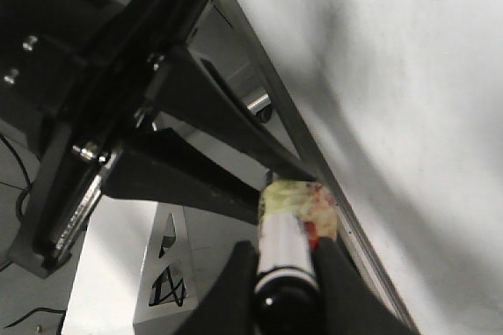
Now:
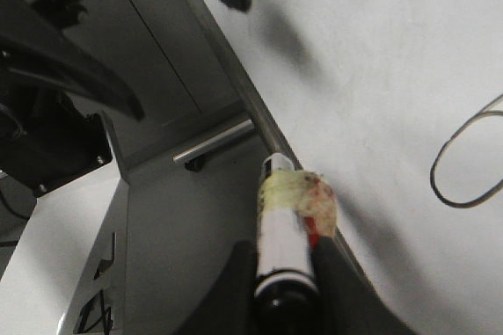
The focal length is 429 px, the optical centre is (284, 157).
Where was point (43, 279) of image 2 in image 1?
[114, 260]
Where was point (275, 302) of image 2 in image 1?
moved
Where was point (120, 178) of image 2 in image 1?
hidden
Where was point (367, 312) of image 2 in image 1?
on the gripper
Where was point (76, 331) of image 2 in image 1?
[151, 303]
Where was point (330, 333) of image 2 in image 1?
on the gripper
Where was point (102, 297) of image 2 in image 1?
[169, 273]
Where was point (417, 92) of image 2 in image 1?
[436, 86]
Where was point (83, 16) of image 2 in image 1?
moved
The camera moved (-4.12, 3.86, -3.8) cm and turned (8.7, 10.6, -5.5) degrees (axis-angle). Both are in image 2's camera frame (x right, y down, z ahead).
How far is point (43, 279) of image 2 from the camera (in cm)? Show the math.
Match in image 1: (114, 260)
Lens distortion: small
With the camera's turn undone = (114, 260) rotated by (-8.7, -10.6, 5.5) degrees = (-13, 323)
Parallax in x = -13 - 43 = -56 px
Pixels from centre = -13 - 284 = -297 px
Depth = (focal length * move right - pixels from centre * move ahead) / parallax = (429 * (-4.12) - (-297) * (-3.8)) / (-56) = (-1767.48 - 1128.6) / (-56) = -2896.08 / (-56) = 51.7 cm
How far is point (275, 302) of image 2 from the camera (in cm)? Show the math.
Match in image 1: it moved, so can't triangulate
Depth by eye: about 8.7 cm
